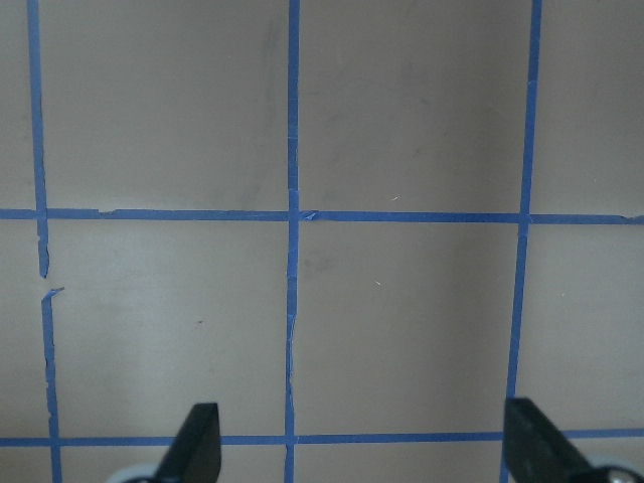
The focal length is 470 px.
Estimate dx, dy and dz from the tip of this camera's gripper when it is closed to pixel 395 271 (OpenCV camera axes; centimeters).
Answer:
(6.2, -2.9, 31.9)

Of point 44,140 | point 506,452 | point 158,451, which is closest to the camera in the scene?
point 506,452

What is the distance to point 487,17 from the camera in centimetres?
45.2

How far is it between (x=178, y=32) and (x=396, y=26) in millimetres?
207

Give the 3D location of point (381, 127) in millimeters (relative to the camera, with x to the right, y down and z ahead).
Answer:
(58, -114, 460)

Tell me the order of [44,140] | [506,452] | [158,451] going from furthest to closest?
[158,451] > [44,140] > [506,452]

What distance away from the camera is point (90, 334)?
0.47 metres

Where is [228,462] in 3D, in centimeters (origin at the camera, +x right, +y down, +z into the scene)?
(-10.1, 23.3, 49.6)

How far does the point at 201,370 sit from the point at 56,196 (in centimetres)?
22.3

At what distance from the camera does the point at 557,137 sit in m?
0.47

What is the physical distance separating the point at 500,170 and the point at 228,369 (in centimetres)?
34.4

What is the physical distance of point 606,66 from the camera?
1.523 feet

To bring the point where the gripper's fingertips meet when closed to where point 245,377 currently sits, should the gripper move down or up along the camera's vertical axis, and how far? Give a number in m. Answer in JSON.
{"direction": "down", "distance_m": 0.082}

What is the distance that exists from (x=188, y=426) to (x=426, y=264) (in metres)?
0.38

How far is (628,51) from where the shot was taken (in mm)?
463

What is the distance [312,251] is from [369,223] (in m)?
0.06

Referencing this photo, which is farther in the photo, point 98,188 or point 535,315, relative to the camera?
point 535,315

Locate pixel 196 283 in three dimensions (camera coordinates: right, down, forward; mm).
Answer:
(-127, 40, 469)

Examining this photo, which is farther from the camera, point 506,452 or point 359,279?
point 359,279

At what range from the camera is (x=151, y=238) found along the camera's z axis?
0.46 meters

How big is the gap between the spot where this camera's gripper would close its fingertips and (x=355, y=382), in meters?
0.34

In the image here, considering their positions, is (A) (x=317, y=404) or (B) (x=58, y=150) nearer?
(B) (x=58, y=150)

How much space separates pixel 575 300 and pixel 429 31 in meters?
0.32

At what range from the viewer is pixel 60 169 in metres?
0.45

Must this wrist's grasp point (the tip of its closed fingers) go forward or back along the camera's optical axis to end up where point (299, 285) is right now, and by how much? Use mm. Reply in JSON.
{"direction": "forward", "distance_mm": 315}

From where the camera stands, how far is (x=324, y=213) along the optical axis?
0.47 metres

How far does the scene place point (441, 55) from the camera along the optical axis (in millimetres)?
454
